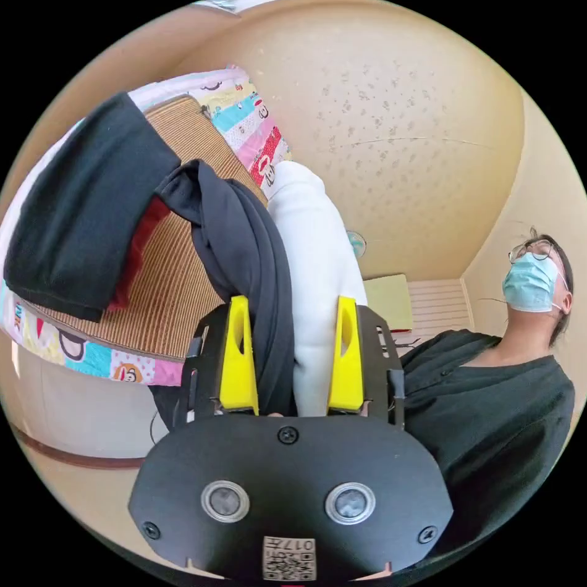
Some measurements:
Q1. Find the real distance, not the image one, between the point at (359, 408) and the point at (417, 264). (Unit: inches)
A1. They're about 116.3 inches apart.

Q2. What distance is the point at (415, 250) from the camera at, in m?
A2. Maybe 2.011 metres.

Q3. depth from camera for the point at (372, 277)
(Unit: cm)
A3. I'd say 284.0 centimetres.

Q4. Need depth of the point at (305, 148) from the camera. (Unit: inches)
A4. Estimated at 45.4 inches.

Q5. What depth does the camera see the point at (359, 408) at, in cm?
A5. About 5.9 centimetres.

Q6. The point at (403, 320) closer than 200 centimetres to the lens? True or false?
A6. false

